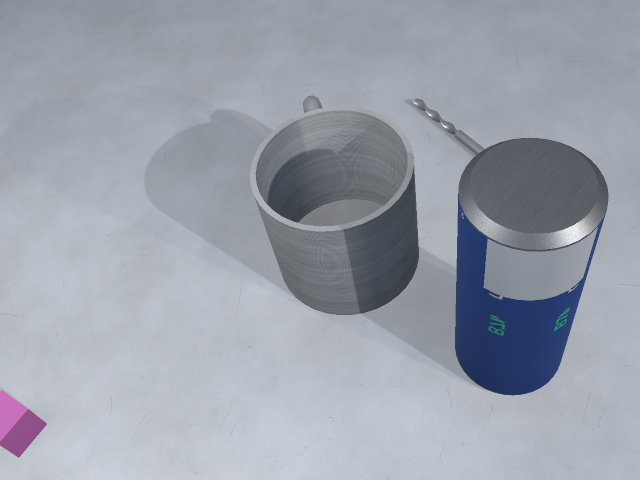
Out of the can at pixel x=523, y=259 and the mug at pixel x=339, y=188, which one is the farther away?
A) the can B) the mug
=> B)
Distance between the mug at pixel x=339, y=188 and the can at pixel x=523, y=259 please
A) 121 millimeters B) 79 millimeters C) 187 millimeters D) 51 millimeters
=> C)
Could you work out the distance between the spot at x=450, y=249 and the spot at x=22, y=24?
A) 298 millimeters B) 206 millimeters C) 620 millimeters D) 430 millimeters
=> D)
